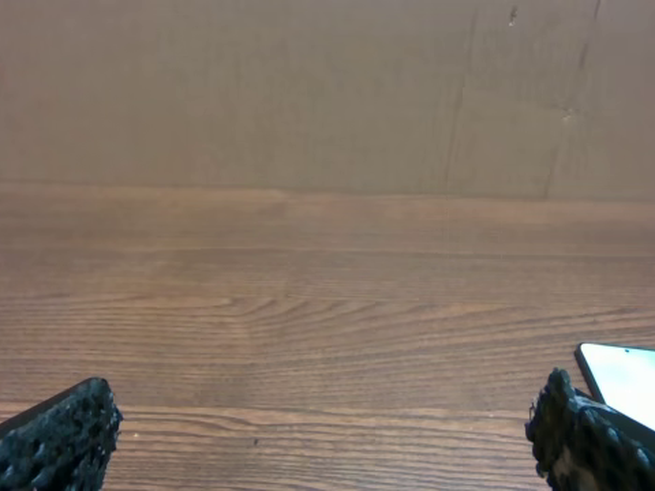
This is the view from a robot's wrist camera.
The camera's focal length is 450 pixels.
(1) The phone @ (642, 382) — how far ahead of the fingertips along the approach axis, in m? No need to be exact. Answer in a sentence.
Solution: That'd be 0.17 m.
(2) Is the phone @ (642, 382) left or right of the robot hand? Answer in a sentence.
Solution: For the phone @ (642, 382), it's right.
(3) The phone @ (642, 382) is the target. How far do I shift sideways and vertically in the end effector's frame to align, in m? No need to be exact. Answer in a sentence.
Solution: Go 0.23 m to the right and 0.16 m down.
